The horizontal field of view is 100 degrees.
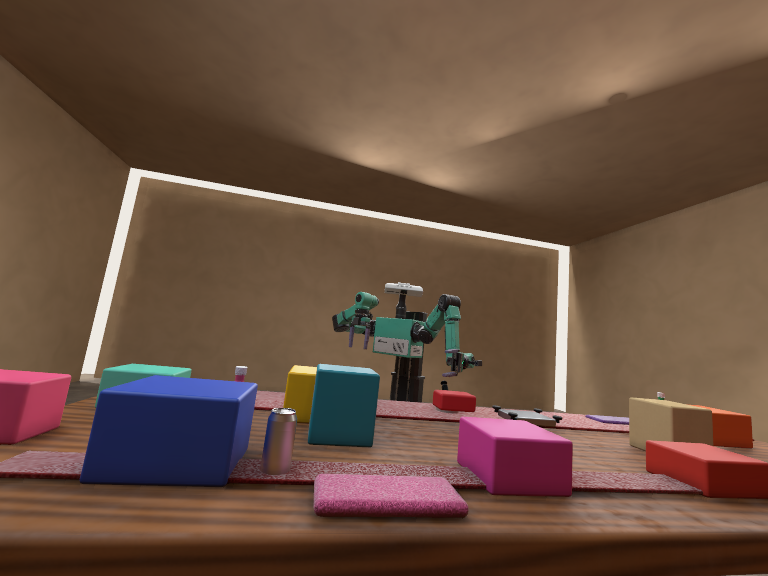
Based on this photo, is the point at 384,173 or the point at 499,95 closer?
the point at 499,95

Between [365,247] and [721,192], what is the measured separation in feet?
16.36

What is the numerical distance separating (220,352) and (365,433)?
5218mm

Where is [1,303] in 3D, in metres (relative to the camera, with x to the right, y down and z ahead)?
(-3.979, 0.161, 3.375)

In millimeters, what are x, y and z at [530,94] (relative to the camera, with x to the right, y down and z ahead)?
(1275, -1685, 2825)

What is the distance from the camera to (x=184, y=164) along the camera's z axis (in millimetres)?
4845

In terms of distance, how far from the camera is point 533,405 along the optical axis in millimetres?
6327

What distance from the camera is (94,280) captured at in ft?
15.39

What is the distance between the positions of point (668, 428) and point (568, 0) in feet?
8.16

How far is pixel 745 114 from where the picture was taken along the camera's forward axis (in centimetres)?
278.7

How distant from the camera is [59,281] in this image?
160.42 inches

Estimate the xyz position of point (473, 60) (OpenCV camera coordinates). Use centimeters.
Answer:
(70.4, -178.9, 255.1)

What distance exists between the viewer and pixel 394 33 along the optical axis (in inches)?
94.38

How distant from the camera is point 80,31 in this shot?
2682 millimetres

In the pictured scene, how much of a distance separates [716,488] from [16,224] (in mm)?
5504

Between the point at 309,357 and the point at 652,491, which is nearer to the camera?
the point at 652,491

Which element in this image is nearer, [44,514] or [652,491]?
[44,514]

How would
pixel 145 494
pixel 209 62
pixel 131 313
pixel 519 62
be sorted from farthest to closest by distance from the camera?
pixel 131 313 > pixel 209 62 > pixel 519 62 > pixel 145 494

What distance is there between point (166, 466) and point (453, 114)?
3.45 meters

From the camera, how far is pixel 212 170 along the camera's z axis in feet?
16.21

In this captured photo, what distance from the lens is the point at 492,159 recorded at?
3856mm

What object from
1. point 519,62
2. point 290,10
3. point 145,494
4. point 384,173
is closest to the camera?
point 145,494

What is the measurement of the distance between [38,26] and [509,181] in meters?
4.86
